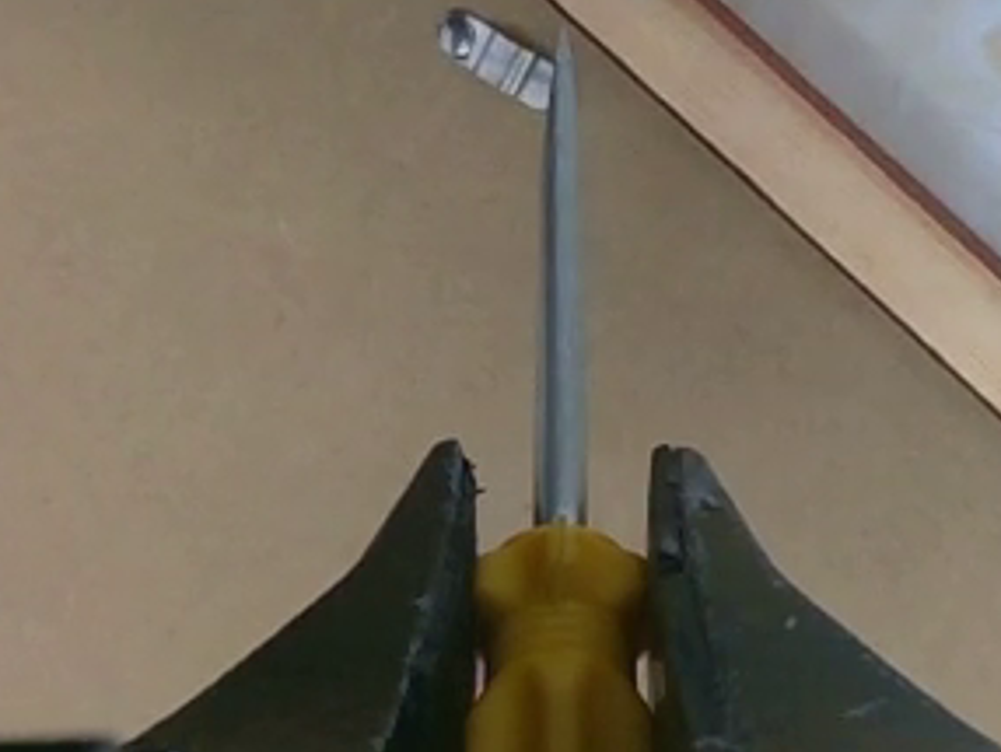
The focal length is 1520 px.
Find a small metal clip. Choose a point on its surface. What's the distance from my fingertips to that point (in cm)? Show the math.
Where the fingertips would meet: pixel (574, 487), depth ~ 14.9 cm
Small metal clip: pixel (491, 54), depth ~ 23.9 cm
Forward = object depth - fingertip depth = 23.9 - 14.9 = 9.0 cm
Right of the fingertips ~ -1.3 cm
Down from the fingertips ~ -5.7 cm
Straight-line distance = sqrt(forward**2 + right**2 + down**2) = sqrt(9.0**2 + (-1.3)**2 + (-5.7)**2) = 10.7 cm
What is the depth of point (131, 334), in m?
0.27
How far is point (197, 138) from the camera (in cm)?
25.6
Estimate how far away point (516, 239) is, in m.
0.24
